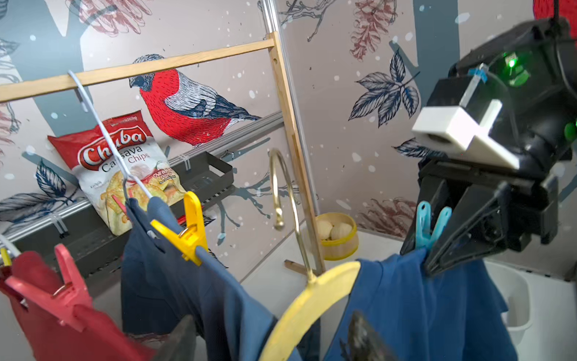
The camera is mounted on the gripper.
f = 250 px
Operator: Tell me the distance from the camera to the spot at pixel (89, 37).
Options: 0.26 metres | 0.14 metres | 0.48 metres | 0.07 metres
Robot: 0.48 metres
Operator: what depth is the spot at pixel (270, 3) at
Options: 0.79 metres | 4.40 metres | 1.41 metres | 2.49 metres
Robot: 0.79 metres
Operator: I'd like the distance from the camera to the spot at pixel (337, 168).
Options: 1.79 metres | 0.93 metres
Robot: 0.93 metres
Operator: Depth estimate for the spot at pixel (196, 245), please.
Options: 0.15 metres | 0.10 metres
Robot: 0.15 metres
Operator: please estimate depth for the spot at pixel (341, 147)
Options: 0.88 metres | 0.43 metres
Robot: 0.88 metres
